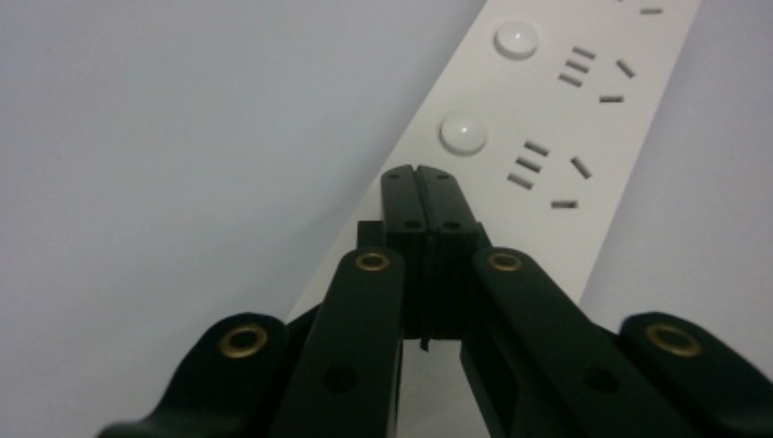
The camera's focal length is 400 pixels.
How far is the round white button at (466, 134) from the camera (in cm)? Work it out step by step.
Real span ≈ 1.5 cm
Edge pixels: (438, 134), (487, 134)
Apparent span = 487 - 438 = 49 px
Depth = focal length * real span / apparent span = 400 * 1.5 / 49 = 12.2 cm
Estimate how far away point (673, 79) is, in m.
0.17
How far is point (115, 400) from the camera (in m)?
0.13
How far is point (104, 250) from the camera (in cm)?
14.8
